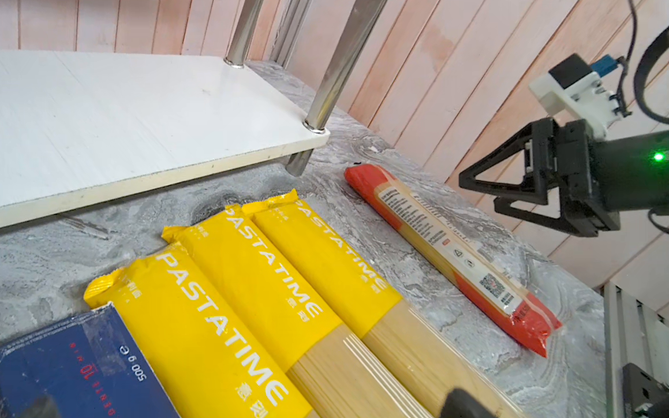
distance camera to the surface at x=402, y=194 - 0.537 m
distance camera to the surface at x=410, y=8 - 0.707 m
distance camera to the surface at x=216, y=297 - 0.271 m
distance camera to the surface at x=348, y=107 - 0.811 m
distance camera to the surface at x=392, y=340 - 0.336 m
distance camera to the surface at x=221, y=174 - 0.423 m
